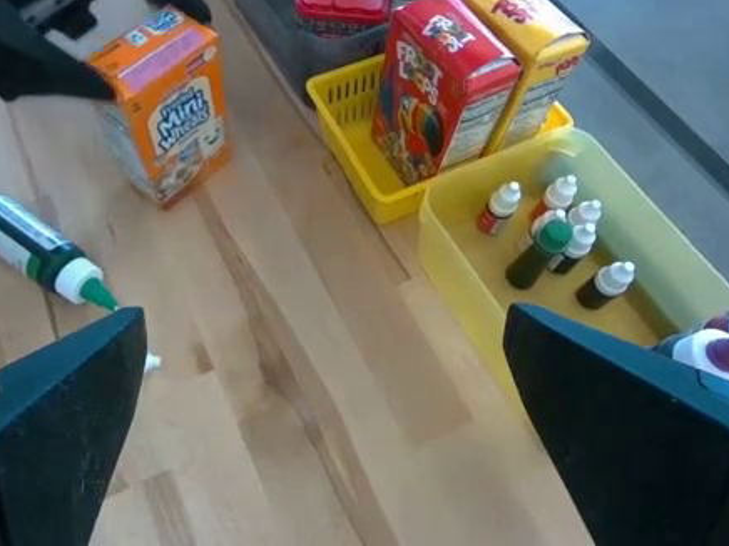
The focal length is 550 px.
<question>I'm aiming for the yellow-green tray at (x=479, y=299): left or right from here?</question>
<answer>right</answer>
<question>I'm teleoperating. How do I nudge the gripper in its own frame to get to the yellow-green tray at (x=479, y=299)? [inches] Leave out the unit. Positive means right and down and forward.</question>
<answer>(3.8, 3.2, 7.1)</answer>
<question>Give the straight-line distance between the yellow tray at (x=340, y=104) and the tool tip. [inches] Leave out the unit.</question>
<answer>12.7</answer>
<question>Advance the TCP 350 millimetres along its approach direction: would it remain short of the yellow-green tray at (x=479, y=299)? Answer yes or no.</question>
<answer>No.</answer>
